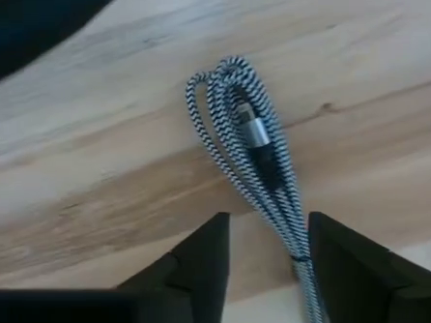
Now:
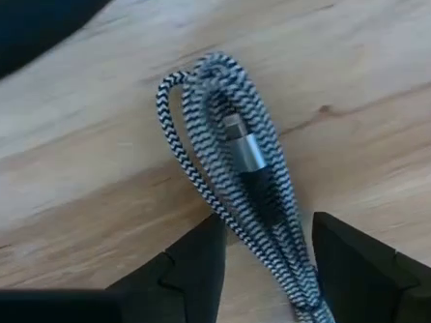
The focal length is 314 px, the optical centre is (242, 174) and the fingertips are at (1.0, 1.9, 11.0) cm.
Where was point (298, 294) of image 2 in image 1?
[297, 247]
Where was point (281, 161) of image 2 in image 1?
[282, 139]
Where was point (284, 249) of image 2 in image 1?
[285, 209]
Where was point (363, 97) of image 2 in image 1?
[361, 96]
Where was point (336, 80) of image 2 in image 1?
[336, 84]
